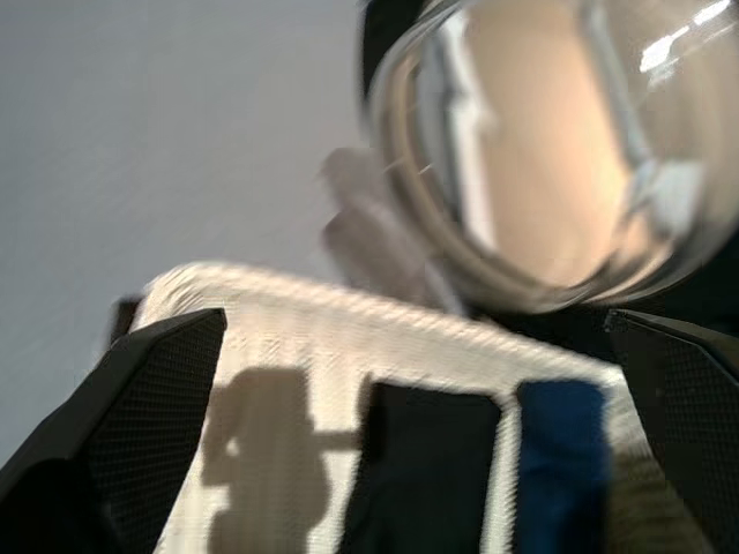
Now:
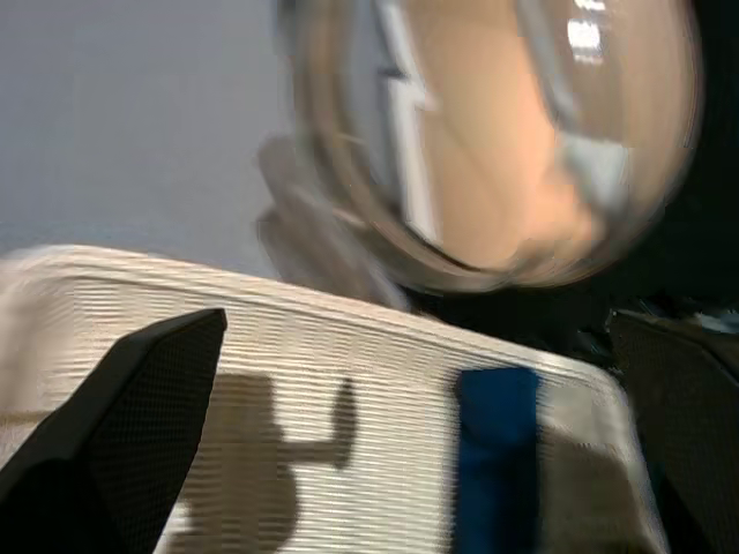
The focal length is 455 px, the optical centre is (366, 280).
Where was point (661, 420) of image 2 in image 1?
on the gripper
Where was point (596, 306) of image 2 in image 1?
hidden
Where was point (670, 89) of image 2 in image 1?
out of view
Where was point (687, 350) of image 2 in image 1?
on the gripper
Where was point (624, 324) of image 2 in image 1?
on the gripper
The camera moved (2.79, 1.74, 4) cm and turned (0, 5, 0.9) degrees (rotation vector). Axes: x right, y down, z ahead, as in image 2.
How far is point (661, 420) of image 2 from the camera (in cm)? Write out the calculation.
Match in image 1: it moves with the camera, so can't triangulate
Depth ≈ 8.9 cm
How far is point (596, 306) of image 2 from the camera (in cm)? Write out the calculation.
Match in image 1: hidden, so can't triangulate
Depth ≈ 34.0 cm
